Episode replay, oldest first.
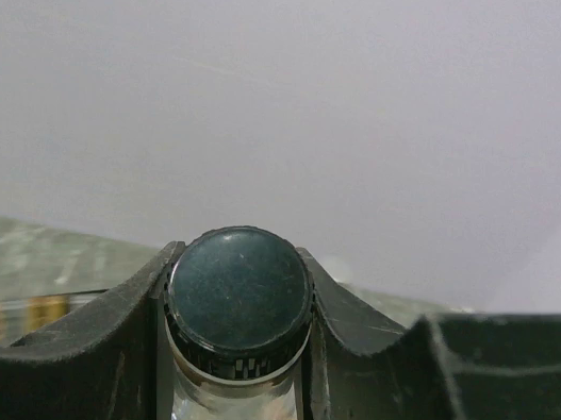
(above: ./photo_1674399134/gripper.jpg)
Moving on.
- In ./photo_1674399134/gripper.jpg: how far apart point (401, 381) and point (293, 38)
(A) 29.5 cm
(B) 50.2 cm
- B
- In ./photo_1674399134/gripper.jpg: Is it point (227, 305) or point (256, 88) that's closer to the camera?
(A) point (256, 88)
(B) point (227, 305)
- B
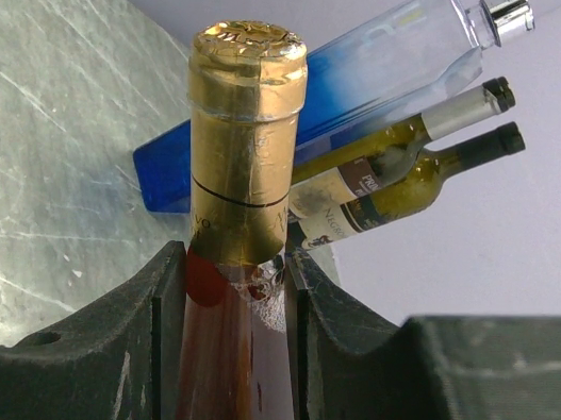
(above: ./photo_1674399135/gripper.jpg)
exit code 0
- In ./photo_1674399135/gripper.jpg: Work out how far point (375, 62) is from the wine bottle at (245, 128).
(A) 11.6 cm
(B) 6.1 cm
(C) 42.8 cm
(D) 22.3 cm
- D
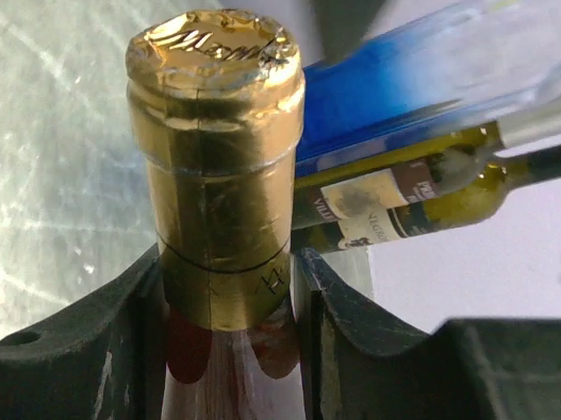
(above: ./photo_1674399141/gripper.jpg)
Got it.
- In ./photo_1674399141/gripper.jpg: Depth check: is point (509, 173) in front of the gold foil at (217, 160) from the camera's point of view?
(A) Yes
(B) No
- B
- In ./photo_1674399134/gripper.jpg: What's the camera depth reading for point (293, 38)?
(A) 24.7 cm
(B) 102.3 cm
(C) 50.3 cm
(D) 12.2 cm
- C
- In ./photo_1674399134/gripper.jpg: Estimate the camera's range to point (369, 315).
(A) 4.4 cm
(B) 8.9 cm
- B
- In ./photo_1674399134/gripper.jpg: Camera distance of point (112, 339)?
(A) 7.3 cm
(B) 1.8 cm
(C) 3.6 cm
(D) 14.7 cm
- A
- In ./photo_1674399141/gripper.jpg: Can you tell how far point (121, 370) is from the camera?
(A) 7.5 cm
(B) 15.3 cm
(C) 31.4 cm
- A
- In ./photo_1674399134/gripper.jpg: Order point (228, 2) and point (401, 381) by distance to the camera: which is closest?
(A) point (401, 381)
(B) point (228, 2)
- A
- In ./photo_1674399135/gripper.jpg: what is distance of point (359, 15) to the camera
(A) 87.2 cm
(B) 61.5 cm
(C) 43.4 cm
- B
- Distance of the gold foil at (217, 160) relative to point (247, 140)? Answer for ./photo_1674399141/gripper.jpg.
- 0.6 cm
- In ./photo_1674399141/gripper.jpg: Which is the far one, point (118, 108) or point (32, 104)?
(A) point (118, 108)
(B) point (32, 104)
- A
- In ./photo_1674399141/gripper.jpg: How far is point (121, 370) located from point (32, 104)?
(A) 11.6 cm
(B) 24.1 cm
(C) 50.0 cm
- B
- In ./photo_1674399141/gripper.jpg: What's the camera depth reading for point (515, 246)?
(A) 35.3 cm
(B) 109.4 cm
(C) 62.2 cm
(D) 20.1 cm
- C
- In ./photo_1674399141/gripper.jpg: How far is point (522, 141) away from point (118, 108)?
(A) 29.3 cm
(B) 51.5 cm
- A
